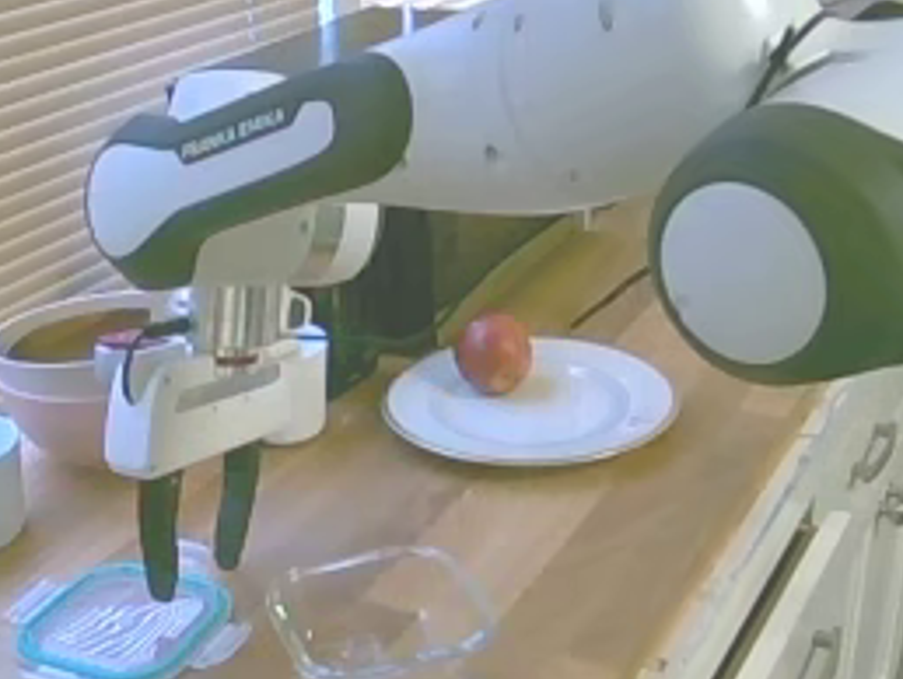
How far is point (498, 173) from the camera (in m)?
0.628
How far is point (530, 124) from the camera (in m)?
0.602
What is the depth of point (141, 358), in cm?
85.7
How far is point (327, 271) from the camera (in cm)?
82.2
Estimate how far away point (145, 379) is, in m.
0.849
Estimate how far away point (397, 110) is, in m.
0.626
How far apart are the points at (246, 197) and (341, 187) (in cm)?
5.9
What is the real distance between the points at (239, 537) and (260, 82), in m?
0.329
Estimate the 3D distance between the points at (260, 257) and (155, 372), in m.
0.115
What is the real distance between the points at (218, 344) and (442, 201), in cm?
27.0
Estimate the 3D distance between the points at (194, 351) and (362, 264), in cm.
13.1
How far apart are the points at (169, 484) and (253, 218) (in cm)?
25.4
